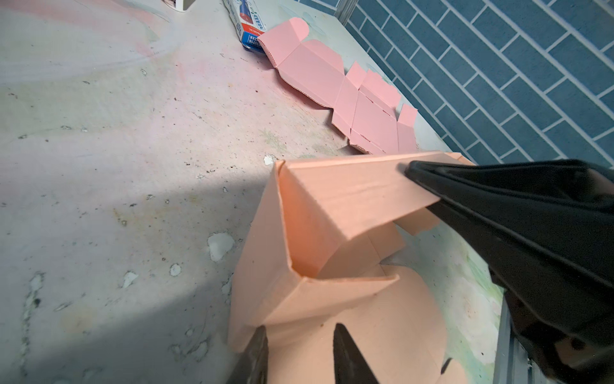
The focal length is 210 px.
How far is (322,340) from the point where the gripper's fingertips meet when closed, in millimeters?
78

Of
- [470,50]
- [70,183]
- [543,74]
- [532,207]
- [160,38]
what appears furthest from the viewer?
[470,50]

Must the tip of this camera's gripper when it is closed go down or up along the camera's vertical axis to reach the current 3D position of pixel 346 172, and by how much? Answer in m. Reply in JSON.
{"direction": "up", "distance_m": 0.066}

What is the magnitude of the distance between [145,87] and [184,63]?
60mm

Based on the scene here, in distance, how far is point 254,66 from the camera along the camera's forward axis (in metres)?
0.299

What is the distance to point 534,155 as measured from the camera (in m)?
0.507

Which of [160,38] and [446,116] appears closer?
[160,38]

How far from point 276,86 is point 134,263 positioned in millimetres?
264

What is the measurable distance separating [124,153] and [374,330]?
0.780ft

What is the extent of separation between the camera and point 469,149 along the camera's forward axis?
587mm

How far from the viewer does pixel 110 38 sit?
0.206 metres

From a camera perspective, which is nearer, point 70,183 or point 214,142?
point 70,183

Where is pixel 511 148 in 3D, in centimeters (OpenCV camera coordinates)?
(52.2, -14.3, 52.9)

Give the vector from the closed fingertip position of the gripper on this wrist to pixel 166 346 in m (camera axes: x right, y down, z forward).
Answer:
(-0.073, 0.019, 0.025)

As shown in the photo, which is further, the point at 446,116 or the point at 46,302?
the point at 446,116

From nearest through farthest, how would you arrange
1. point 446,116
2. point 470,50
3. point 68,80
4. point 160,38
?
1. point 68,80
2. point 160,38
3. point 470,50
4. point 446,116

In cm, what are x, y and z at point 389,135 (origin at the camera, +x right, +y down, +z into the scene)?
(17.0, -12.9, 40.3)

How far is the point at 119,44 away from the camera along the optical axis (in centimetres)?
20.8

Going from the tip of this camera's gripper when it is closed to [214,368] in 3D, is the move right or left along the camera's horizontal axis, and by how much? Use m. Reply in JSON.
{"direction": "left", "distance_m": 0.048}

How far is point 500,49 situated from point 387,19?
0.984ft

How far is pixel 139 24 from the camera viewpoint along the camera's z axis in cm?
23.3

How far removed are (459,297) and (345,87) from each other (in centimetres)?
36.3

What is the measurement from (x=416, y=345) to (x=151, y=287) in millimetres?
222

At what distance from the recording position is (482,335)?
254mm

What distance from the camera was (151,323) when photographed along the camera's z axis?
12.1cm

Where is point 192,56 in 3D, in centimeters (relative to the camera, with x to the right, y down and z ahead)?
(-12.3, -16.5, 24.8)

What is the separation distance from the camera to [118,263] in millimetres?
127
